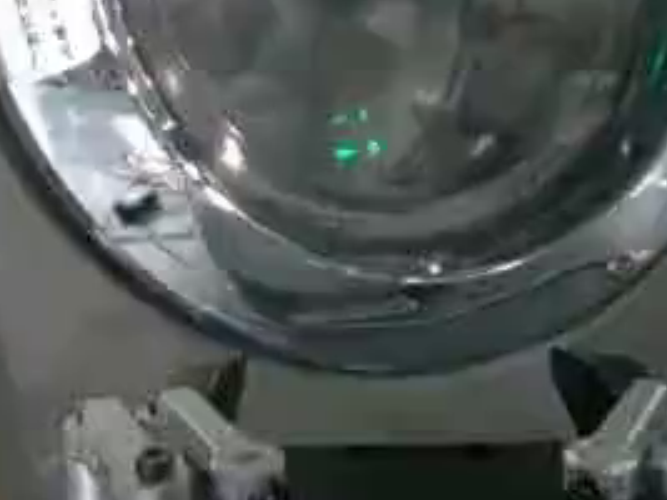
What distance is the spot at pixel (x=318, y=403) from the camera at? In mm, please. 552 mm.
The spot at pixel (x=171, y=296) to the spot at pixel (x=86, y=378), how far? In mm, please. 72 mm.
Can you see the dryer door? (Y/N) Y.
